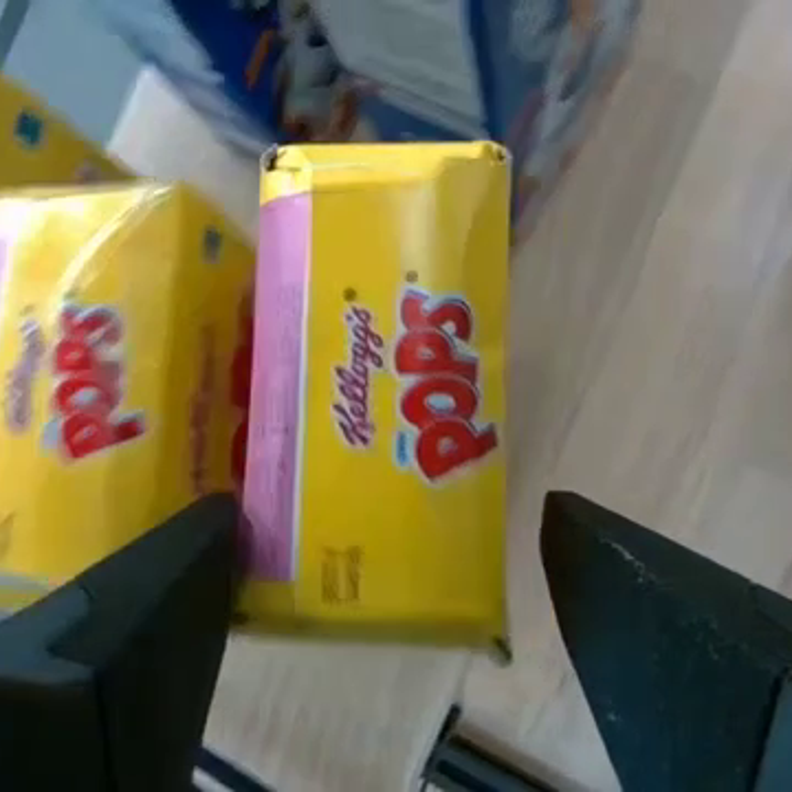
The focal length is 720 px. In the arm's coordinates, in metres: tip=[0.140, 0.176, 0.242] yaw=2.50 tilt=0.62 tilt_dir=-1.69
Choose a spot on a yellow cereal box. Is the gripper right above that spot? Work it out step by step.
Yellow cereal box: at (383, 397)
Going straight down, the gripper lands at: (400, 526)
Offset right in the picture ≈ 0.003 m
Offset up in the picture ≈ 0.017 m
Picture right, in the arm's axes = (cos(yaw), sin(yaw)) = (cos(2.50), sin(2.50)) = (-0.801, 0.598)
Picture up, in the arm's axes = (-sin(yaw), cos(yaw)) = (-0.598, -0.801)
Move = offset right × picture right + offset up × picture up = 0.003 × (-0.801, 0.598) + 0.017 × (-0.598, -0.801) = (-0.013, -0.012) m
Goal = tip + move = (0.140, 0.176) + (-0.013, -0.012) = (0.127, 0.164) m
Length of the move = √((-0.013)² + (-0.012)²) = 0.018 m
Lined up (within 0.02 m)? 0.018 < 0.02, so yes
